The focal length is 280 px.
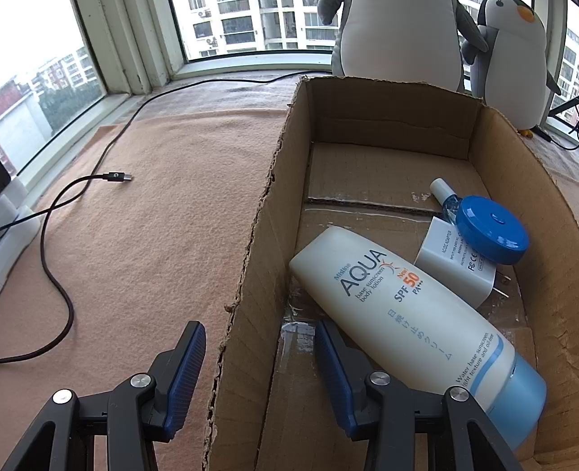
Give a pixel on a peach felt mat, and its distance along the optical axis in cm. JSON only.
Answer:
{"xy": [141, 244], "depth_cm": 17.6}

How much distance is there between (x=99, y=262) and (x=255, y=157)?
6.04 inches

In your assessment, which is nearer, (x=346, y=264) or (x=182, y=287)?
(x=346, y=264)

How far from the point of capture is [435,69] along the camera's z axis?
25.4 cm

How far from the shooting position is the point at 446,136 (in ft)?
0.682

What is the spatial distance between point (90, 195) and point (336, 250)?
0.245 meters

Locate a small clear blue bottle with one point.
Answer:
(446, 197)

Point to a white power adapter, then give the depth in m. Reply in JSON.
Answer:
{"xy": [453, 262], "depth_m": 0.124}

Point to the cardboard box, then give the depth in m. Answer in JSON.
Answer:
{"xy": [253, 271], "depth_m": 0.091}

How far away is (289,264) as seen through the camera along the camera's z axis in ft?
0.443

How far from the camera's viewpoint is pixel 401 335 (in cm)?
9.8

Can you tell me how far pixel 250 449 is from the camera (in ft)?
0.269

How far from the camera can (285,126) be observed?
140mm

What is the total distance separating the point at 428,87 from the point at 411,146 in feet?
0.189

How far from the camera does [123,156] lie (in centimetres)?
26.2

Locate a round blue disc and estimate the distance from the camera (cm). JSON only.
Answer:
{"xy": [491, 231], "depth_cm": 11.8}

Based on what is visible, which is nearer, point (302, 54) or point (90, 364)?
point (90, 364)

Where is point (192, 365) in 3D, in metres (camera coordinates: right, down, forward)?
(-0.036, 0.048, 0.090)

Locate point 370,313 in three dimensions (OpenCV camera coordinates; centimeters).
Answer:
(3.4, 3.1, 10.7)

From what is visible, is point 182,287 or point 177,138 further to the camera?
point 177,138

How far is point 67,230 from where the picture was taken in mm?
193

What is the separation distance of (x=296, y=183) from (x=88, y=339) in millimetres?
163
